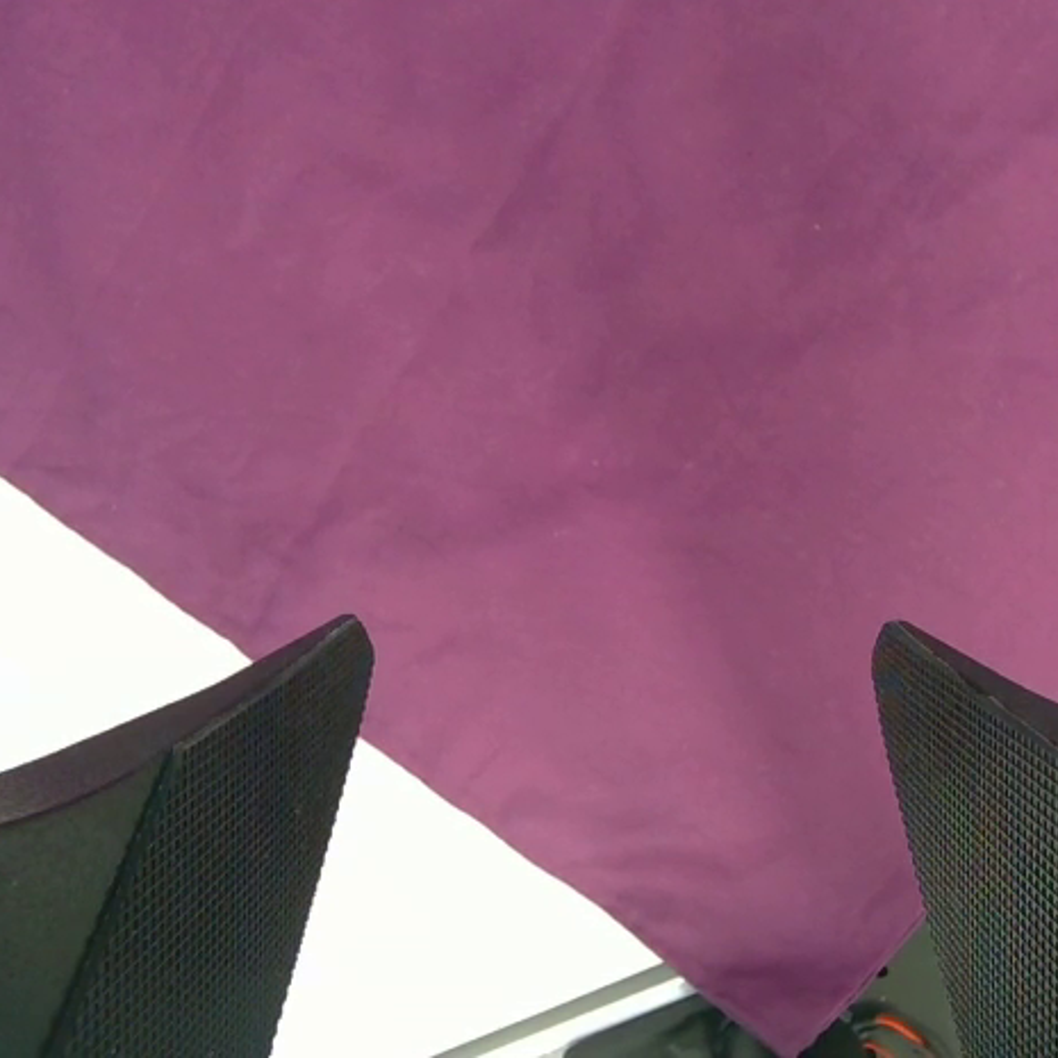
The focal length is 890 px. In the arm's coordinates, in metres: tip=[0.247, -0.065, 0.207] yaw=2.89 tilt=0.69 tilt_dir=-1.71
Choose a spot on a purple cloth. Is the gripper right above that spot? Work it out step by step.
Purple cloth: pixel (629, 335)
Going straight down, the gripper lands at: (675, 483)
Error right in the image ~ -0.017 m
Error up in the image ~ 0.055 m
Image right, in the arm's axes = (cos(yaw), sin(yaw)) = (cos(2.89), sin(2.89)) = (-0.969, 0.249)
Image up, in the arm's axes = (-sin(yaw), cos(yaw)) = (-0.249, -0.969)
Move = error right * image right + error up * image up = -0.017 * (-0.969, 0.249) + 0.055 * (-0.249, -0.969) = (0.003, -0.058) m
New position = tip + move = (0.247, -0.065) + (0.003, -0.058) = (0.250, -0.123) m
Length of the move = sqrt(0.003**2 + (-0.058)**2) = 0.058 m
Lined up (within 0.02 m)? 0.058 >= 0.02, so no
